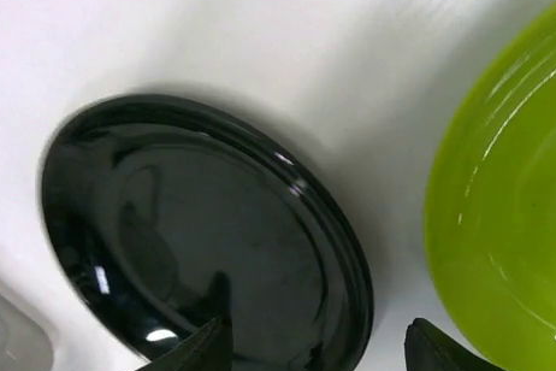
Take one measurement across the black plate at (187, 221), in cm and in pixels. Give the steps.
Physical size ≈ 14.1 cm
Edge pixels: (45, 164), (369, 326)
Size in pixels = √((369 - 45)² + (326 - 164)²) = 362 px
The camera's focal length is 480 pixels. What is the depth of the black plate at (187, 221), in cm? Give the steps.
Distance from the camera = focal length × physical size / size in pixels = 480 × 14.1 / 362 = 18.7 cm
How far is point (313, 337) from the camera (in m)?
0.202
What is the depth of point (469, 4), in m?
0.120
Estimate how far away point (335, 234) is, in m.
0.161
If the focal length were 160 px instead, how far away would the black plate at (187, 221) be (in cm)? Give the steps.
Distance from the camera = focal length × physical size / size in pixels = 160 × 14.1 / 362 = 6.2 cm
